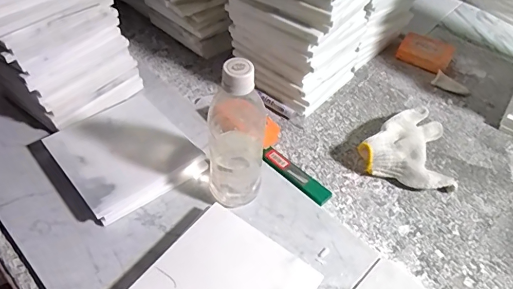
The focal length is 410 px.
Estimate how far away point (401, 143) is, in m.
0.58
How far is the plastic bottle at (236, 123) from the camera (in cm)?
46.8
